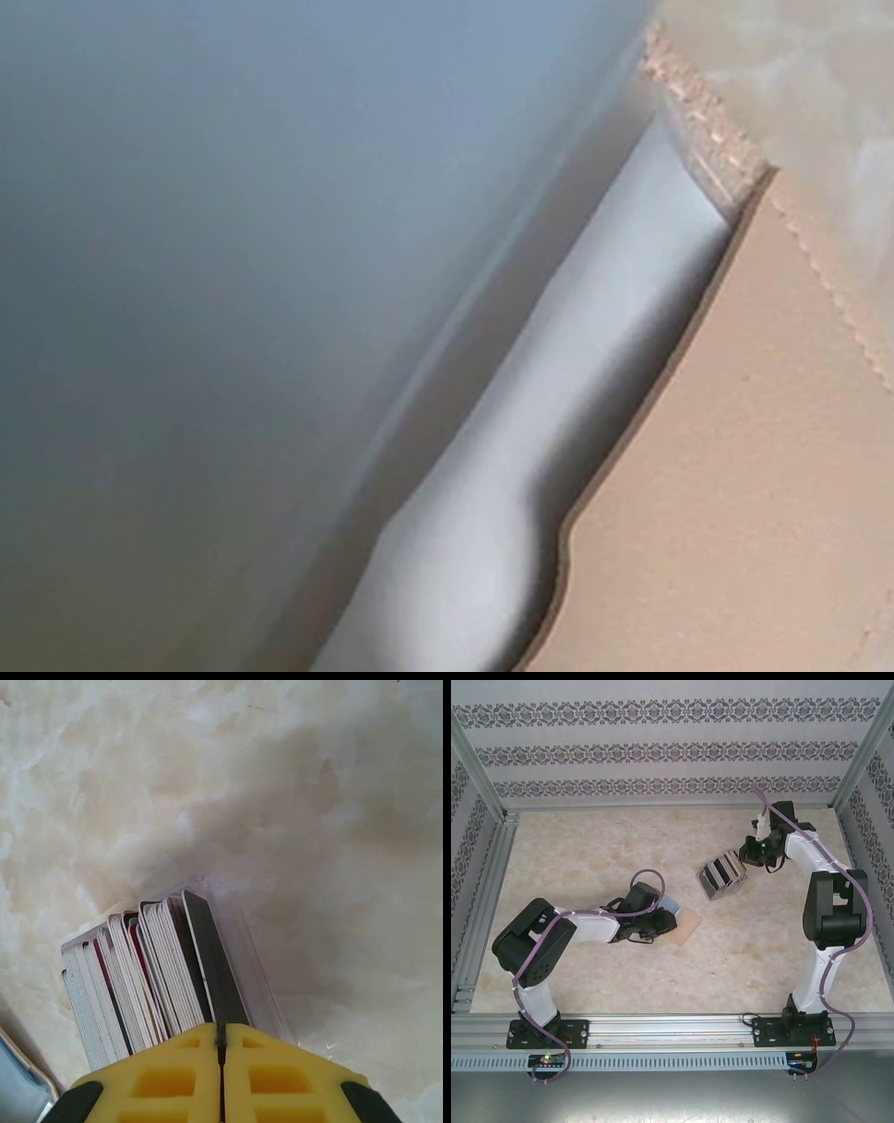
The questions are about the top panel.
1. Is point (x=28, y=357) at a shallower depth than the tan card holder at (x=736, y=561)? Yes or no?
Yes
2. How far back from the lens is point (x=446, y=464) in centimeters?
Approximately 10.0 cm
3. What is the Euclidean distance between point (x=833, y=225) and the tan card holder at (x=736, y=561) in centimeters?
Approximately 4.0 cm
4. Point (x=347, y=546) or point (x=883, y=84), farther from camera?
Point (x=883, y=84)
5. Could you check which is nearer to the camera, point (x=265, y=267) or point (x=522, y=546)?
Point (x=265, y=267)
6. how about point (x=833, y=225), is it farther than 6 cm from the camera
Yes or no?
Yes
